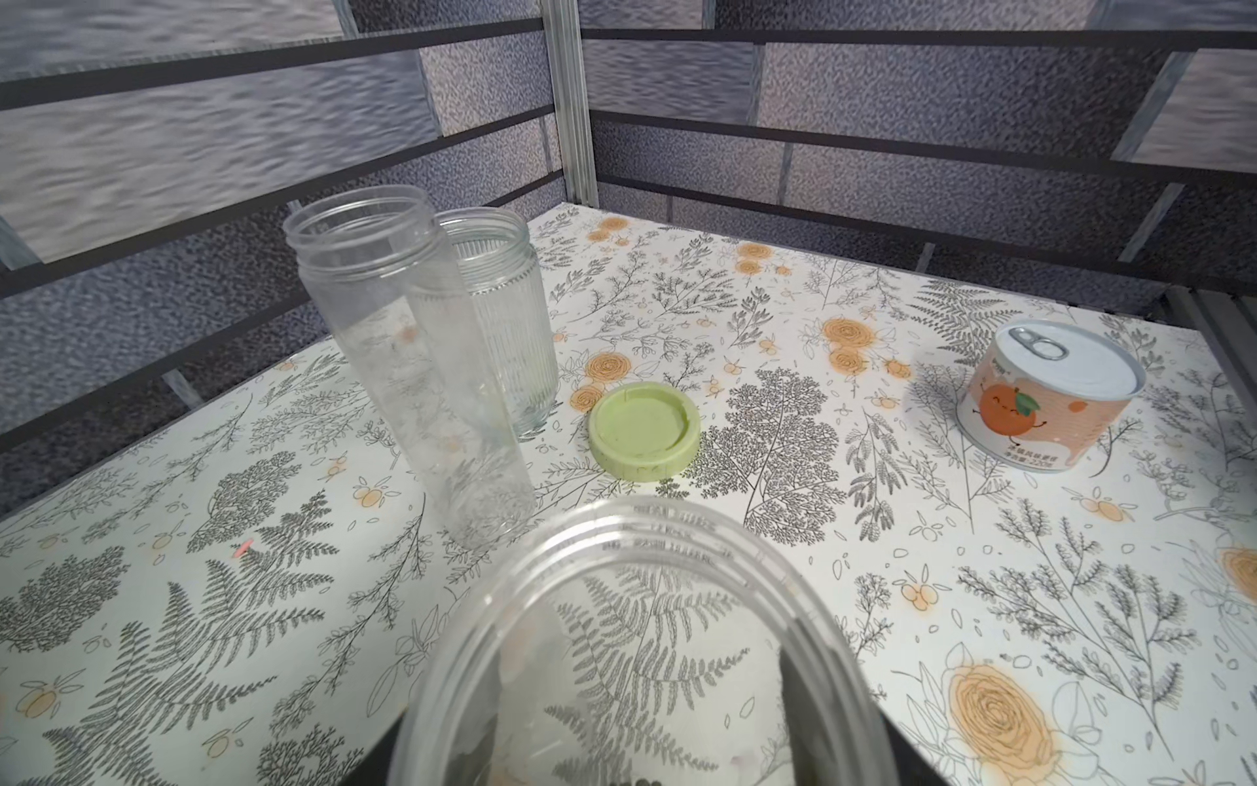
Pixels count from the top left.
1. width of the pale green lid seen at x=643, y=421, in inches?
It's about 3.0 in across.
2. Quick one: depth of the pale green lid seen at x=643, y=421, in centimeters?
Somewhere near 32.1 cm.
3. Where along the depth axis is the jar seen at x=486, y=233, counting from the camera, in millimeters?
That's 282 mm.
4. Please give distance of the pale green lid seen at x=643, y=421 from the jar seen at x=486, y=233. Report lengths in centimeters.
About 15.8 cm apart.
